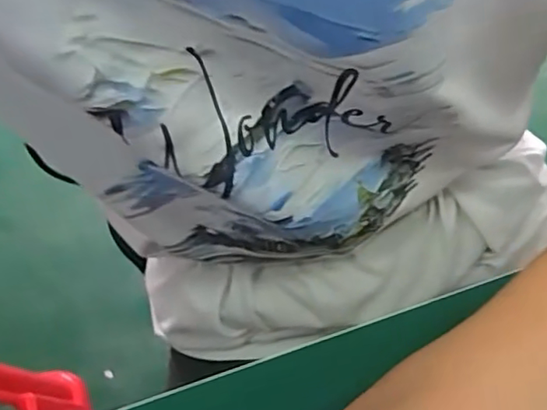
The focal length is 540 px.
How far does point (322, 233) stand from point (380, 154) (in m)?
0.055

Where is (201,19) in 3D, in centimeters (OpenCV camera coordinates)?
(-2.2, -6.7, 23.5)

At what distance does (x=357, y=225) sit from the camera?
0.322m

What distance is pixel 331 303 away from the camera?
38.0 cm

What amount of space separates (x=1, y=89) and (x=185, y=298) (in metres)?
0.189

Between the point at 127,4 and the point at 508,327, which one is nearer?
the point at 508,327

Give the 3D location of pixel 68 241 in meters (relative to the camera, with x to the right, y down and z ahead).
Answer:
(-0.364, 0.082, 1.158)

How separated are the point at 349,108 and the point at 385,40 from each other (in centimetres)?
5.0

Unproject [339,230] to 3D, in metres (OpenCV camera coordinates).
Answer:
(0.039, 0.015, 0.319)

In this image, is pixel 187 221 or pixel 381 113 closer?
pixel 381 113

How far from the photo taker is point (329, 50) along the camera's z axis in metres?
0.234

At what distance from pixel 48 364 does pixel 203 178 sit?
2.778 feet

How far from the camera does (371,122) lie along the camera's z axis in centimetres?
27.4

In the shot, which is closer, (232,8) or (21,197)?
(232,8)

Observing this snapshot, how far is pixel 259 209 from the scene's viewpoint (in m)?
0.295

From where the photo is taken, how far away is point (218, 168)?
0.273 metres

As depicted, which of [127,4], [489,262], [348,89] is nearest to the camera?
[127,4]

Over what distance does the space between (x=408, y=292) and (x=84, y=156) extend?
21.2 centimetres

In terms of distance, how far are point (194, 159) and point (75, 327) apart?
2.886 feet

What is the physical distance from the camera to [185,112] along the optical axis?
0.844 feet

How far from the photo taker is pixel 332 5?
0.212 m

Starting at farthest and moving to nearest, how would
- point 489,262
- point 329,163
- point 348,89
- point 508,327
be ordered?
point 489,262 > point 329,163 > point 348,89 > point 508,327

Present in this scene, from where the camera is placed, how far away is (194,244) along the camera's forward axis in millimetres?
346
